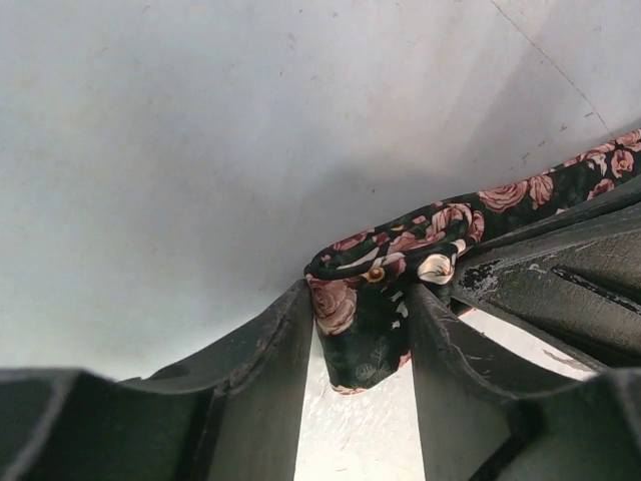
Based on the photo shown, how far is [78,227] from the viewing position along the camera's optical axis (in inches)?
4.76

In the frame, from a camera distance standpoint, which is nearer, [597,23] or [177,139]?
[177,139]

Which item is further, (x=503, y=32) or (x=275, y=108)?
(x=503, y=32)

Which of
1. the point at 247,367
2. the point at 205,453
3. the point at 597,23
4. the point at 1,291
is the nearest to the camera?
the point at 205,453

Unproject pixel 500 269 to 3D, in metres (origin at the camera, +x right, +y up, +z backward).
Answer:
(0.059, -0.009, -0.136)

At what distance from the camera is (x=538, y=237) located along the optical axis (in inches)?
5.24

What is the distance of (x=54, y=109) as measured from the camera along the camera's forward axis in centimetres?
11.3

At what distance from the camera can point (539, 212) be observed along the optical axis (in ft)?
0.560

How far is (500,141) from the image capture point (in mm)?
177

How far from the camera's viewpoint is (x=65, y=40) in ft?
0.361

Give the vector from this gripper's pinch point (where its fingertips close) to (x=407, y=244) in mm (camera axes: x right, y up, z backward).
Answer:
(18, 17, 5)

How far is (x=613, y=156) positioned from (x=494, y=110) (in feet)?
0.252

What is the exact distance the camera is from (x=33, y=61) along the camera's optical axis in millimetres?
109

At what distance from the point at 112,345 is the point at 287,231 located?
2.44 inches

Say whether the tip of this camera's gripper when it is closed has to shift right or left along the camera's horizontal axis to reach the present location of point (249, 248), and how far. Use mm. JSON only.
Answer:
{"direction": "left", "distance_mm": 34}

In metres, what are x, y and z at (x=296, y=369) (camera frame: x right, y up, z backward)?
(-0.006, -0.034, -0.115)

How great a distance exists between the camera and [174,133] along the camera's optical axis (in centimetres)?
12.5

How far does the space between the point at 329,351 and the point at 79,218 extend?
8.3 cm

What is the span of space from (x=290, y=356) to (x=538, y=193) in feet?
0.428

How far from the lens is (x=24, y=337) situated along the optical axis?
12.2 cm

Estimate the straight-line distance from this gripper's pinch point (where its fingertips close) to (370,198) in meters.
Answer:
0.035

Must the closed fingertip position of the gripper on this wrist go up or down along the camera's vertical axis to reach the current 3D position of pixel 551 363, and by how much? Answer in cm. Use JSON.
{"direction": "down", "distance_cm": 5.1}

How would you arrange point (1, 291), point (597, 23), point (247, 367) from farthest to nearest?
point (597, 23)
point (1, 291)
point (247, 367)

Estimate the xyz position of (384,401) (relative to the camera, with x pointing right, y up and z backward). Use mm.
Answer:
(28, -70, -184)

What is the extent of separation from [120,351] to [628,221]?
15.4cm
